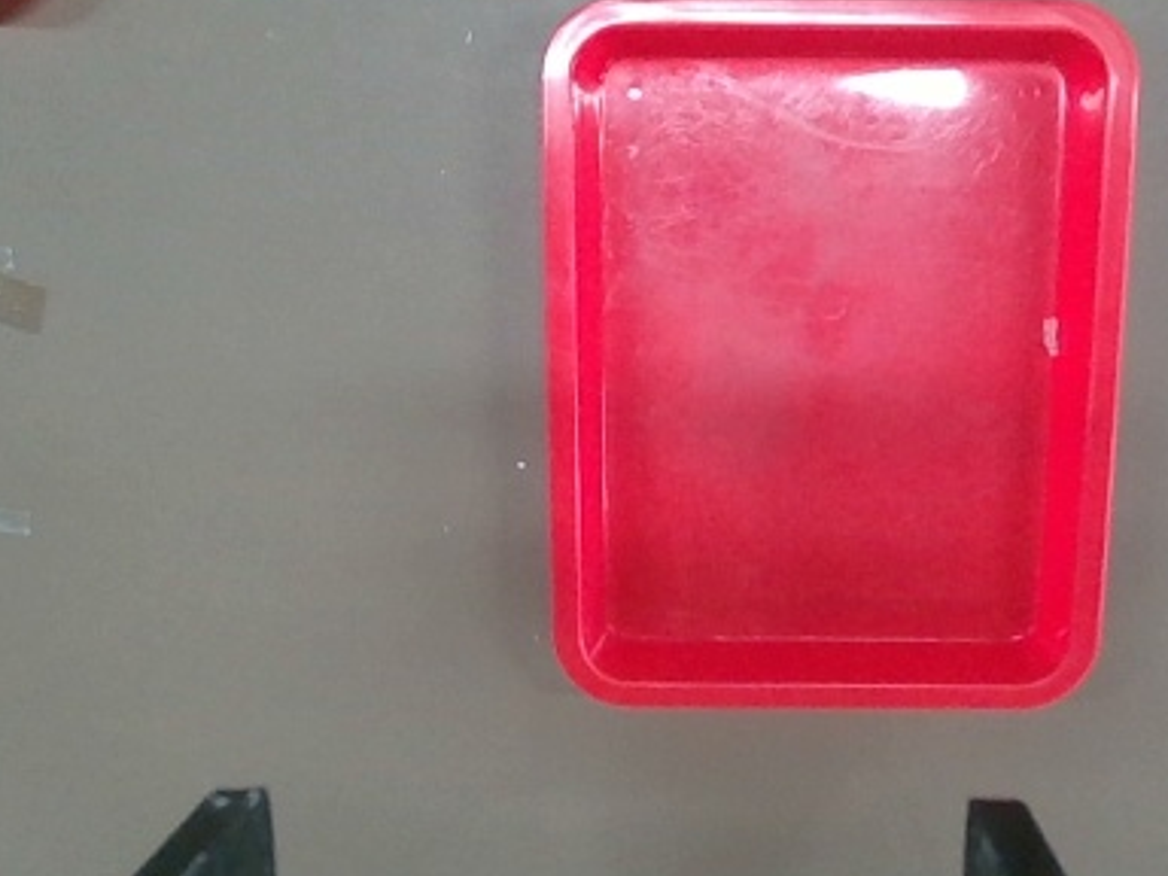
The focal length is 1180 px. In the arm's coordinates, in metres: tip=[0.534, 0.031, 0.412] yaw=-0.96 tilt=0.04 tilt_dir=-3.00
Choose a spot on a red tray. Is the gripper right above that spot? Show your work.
Red tray: pixel (841, 217)
Where the gripper would land: (696, 387)
Offset right in the picture ≈ 0.069 m
Offset up in the picture ≈ 0.081 m
Picture right, in the arm's axes = (cos(yaw), sin(yaw)) = (cos(-0.96), sin(-0.96)) = (0.574, -0.819)
Picture up, in the arm's axes = (-sin(yaw), cos(yaw)) = (0.819, 0.574)
Move = offset right × picture right + offset up × picture up = 0.069 × (0.574, -0.819) + 0.081 × (0.819, 0.574) = (0.106, -0.010) m
Goal = tip + move = (0.534, 0.031) + (0.106, -0.010) = (0.640, 0.021) m
Distance to move = √(0.106² + (-0.010)²) = 0.106 m
Lined up (within 0.02 m)? 0.106 ≥ 0.02, so no
